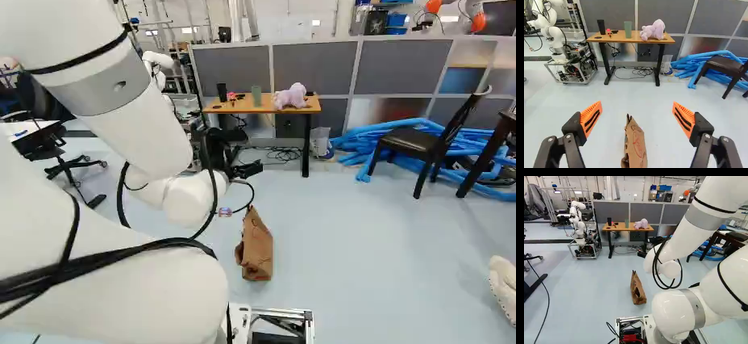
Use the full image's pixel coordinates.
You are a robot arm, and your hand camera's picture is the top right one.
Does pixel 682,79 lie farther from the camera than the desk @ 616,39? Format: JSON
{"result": true}
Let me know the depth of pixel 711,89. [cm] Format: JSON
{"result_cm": 142}
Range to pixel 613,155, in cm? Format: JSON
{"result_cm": 78}
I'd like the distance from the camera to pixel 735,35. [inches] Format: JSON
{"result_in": 51}
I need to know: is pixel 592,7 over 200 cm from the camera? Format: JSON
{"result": false}
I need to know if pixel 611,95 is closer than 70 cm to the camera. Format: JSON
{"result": false}
